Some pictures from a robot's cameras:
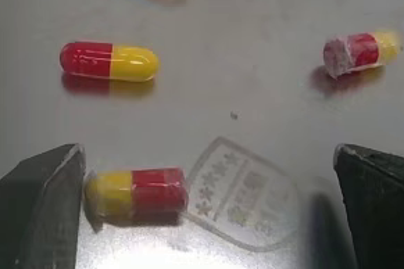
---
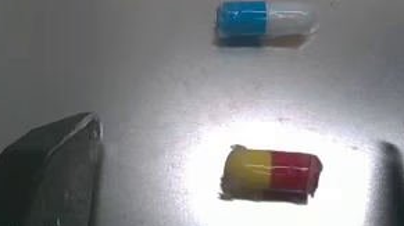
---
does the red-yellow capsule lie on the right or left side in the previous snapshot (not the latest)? left
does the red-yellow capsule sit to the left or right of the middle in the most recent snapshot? right
